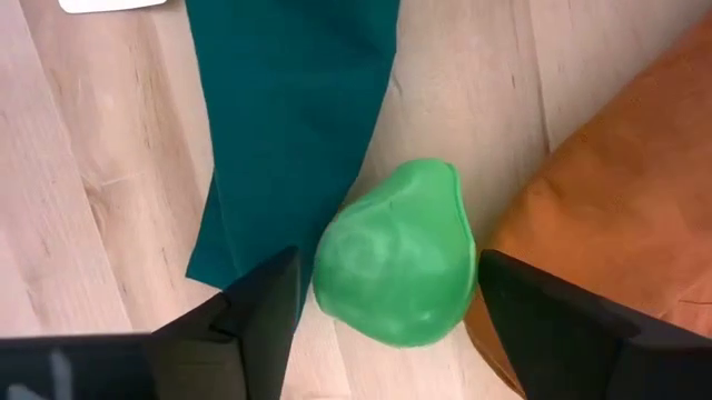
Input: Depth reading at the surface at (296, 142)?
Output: 4.7 inches.
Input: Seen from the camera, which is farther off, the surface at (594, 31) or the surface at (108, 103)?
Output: The surface at (108, 103).
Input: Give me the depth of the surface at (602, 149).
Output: 4.2 inches.
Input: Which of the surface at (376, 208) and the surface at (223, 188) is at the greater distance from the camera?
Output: The surface at (223, 188).
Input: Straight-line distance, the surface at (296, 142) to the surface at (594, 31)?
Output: 4.3 inches.
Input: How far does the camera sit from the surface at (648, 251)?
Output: 4.5 inches.
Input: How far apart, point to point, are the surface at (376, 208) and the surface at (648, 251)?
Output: 3.5 inches.
